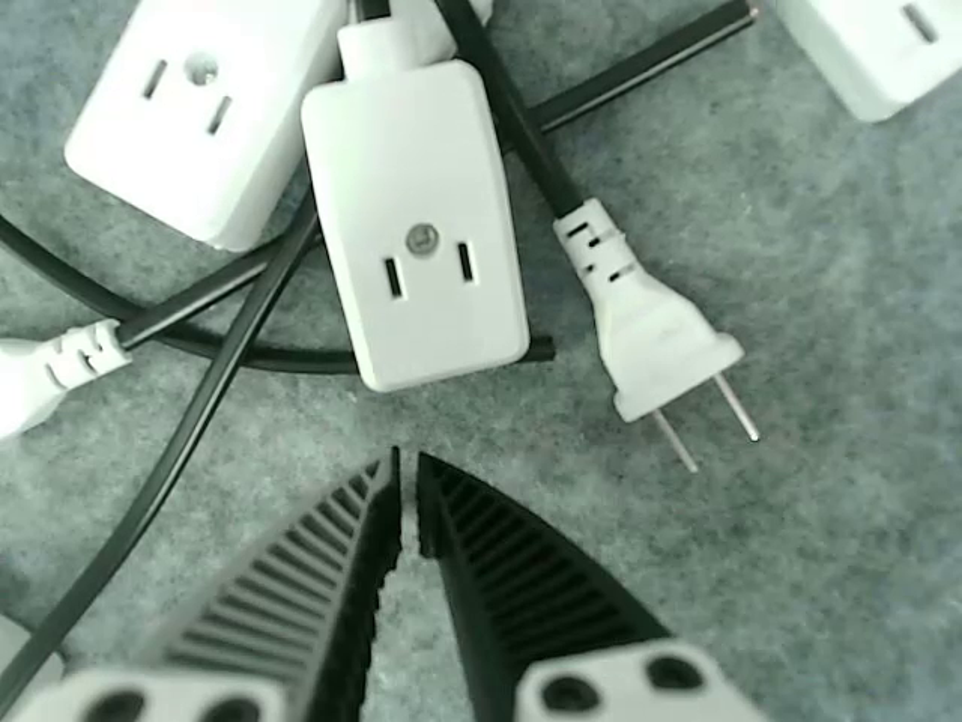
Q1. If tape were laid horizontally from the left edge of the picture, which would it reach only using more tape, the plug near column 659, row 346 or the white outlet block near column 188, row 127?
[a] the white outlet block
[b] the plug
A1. [b] the plug

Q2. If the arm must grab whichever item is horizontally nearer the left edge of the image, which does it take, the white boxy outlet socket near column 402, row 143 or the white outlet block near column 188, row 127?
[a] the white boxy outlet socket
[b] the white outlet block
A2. [b] the white outlet block

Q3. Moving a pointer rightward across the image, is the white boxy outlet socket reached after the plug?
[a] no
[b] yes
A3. [a] no

